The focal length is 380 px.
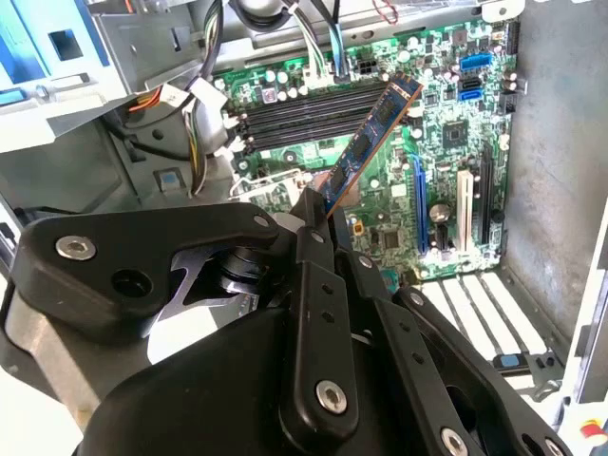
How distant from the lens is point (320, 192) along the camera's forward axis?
164 mm

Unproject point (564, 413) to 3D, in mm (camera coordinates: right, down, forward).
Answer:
(195, 139, 277)

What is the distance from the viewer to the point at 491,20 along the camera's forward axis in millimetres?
162

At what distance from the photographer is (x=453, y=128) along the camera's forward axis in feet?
1.07

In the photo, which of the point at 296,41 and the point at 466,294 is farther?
the point at 466,294

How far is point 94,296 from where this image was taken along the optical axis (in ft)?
0.21

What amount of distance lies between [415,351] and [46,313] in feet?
0.24

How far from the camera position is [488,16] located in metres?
0.16

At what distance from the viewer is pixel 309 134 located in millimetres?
325

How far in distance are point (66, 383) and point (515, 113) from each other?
0.36m

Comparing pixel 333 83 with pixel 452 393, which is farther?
pixel 333 83

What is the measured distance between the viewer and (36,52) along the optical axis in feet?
0.51

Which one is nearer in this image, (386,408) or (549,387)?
(386,408)

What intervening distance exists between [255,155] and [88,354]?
0.29m

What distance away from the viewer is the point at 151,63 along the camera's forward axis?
20.2cm

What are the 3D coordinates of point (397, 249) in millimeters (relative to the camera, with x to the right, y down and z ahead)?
(98, 23, 389)

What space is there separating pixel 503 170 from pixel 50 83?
0.35 metres
